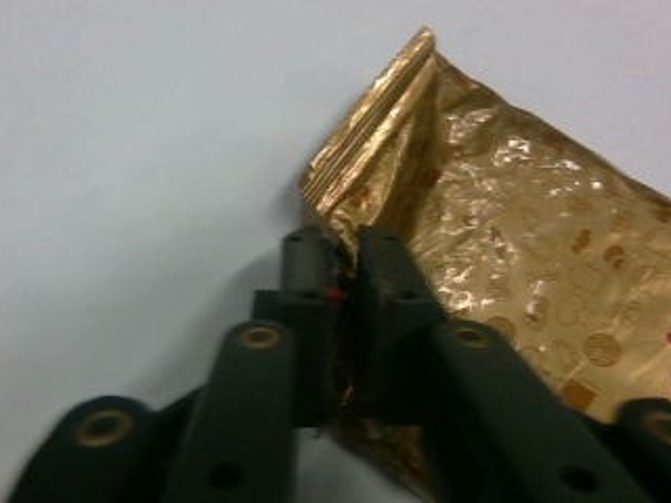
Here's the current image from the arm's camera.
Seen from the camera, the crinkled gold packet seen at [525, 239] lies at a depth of 0.093 m.
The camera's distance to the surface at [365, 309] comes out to 0.079 m.
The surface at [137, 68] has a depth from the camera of 0.132 m.
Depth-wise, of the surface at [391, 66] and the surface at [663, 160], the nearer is the surface at [391, 66].
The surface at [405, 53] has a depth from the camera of 0.098 m.
